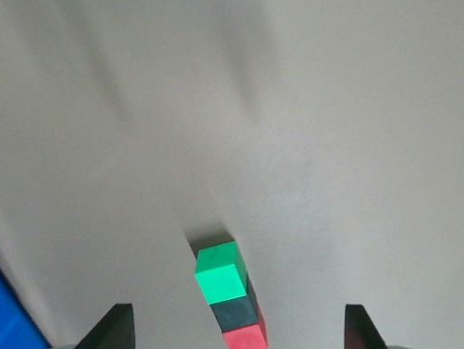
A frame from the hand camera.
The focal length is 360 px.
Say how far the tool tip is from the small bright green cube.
10 centimeters.
